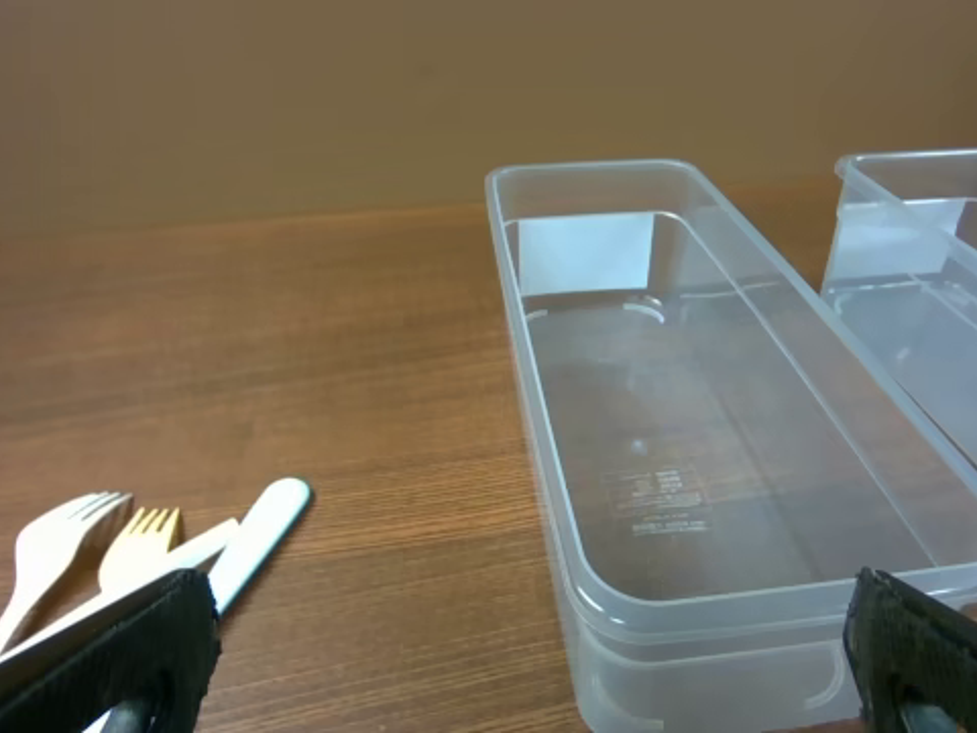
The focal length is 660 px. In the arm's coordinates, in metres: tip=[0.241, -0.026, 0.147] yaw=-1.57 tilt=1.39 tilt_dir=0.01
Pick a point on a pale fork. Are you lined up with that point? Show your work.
Pale fork: at (78, 526)
Spot straight below the gripper: below the picture
Offset right in the picture ~ -0.204 m
Offset up in the picture ~ 0.135 m
Picture right, in the arm's axes = (cos(yaw), sin(yaw)) = (cos(-1.57), sin(-1.57)) = (0.001, -1.000)
Picture up, in the arm's axes = (-sin(yaw), cos(yaw)) = (1.000, 0.001)
Move = offset right * picture right + offset up * picture up = -0.204 * (0.001, -1.000) + 0.135 * (1.000, 0.001) = (0.135, 0.204) m
New position = tip + move = (0.241, -0.026) + (0.135, 0.204) = (0.376, 0.178) m
Distance to move = sqrt(0.135**2 + 0.204**2) = 0.245 m
Lined up (within 0.02 m)? 0.245 >= 0.02, so no
